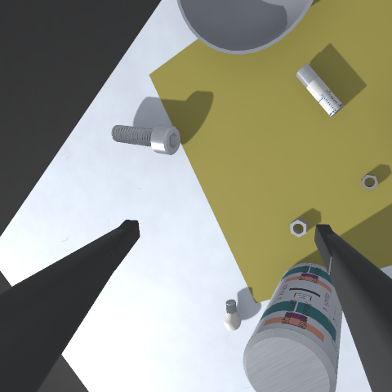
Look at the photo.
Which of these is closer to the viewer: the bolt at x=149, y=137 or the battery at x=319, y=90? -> The battery.
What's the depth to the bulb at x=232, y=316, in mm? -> Maybe 338 mm.
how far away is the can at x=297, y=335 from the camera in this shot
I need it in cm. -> 19.1 cm, roughly.
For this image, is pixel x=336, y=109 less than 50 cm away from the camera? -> yes
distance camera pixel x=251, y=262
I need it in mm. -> 329 mm.
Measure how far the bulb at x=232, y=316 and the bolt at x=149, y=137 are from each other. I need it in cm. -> Just about 21.8 cm.
